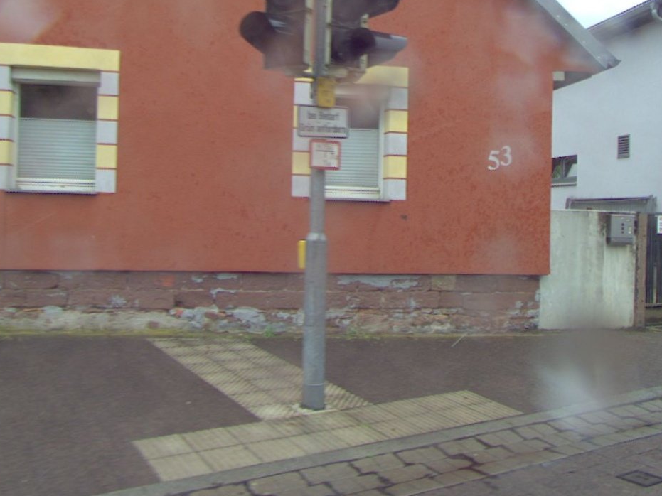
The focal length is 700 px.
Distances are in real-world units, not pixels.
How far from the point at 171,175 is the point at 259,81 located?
1322mm

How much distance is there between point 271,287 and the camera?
7400mm

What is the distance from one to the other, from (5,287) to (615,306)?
22.0 feet

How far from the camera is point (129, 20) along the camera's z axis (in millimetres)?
6838

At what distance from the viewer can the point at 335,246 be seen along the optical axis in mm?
7468

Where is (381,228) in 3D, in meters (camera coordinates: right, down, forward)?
(0.54, -0.21, 7.54)

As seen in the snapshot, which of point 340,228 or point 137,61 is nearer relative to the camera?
point 137,61

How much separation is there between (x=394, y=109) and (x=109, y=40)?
305 centimetres

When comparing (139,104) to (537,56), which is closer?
(139,104)

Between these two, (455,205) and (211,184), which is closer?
(211,184)

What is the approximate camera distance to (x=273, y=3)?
4731 mm

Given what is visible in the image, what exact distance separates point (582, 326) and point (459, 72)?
3118mm

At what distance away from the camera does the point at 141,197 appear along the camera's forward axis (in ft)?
23.0

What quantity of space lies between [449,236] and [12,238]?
4521 mm

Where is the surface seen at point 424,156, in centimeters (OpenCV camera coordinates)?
(102, -95, 760)

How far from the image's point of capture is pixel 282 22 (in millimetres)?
4752

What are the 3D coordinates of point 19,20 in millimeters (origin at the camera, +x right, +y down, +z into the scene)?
(-3075, -2159, 6641)

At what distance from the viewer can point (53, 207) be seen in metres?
6.86

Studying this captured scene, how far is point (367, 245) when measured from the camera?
7.54 meters

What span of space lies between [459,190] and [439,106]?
915mm

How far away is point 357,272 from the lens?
759 cm
